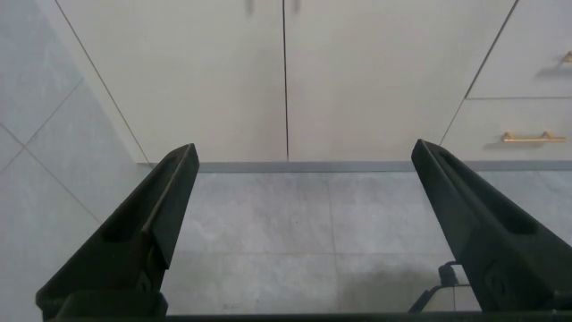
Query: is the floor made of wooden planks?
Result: no, the floor is covered in grey tiles.
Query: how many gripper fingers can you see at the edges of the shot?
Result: two fingers
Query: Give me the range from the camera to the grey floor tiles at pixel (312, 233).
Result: 85.6 centimeters
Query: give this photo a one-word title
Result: cabinets
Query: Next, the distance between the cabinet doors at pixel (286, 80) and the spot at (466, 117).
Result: 46.8 centimeters
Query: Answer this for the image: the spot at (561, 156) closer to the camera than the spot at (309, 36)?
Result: nope
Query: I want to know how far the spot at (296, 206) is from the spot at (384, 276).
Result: 32.2 centimeters
